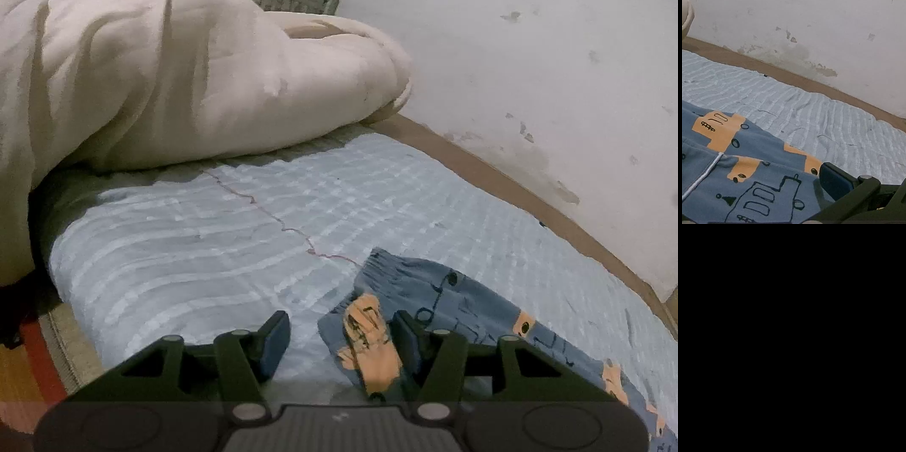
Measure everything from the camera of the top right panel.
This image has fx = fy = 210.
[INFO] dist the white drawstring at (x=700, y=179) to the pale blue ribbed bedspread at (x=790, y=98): 38.0 cm
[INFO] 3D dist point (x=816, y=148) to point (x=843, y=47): 120.3 cm
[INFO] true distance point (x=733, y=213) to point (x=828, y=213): 7.9 cm
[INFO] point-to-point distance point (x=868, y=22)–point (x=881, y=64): 28.4 cm
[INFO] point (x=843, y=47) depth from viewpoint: 136.8 cm
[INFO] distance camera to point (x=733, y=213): 12.2 cm
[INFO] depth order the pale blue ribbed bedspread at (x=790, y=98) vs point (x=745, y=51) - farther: point (x=745, y=51)
